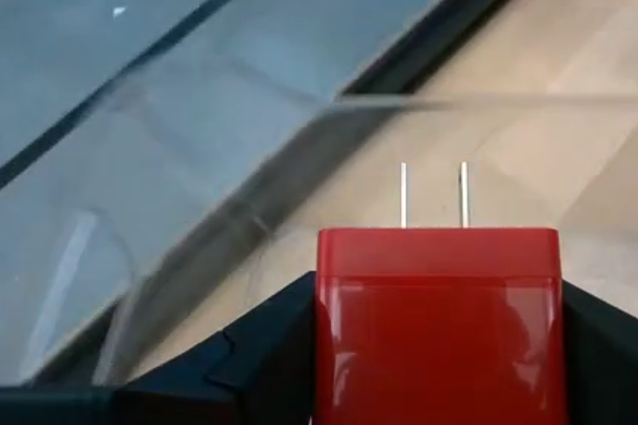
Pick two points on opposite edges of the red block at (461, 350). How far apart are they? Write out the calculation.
Actual size ~ 4.3 cm
Endpoints: (315, 350), (563, 350)
Size in the image = 563 - 315 = 248 px
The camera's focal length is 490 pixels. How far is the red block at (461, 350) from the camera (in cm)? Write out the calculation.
Distance from the camera = focal length * actual size / size in the image = 490 * 4.3 / 248 = 8.5 cm
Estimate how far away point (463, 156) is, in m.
0.236
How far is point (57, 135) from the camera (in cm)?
143.5
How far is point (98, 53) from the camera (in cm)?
156.5
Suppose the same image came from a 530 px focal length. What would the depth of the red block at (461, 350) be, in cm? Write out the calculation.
Distance from the camera = focal length * actual size / size in the image = 530 * 4.3 / 248 = 9.2 cm
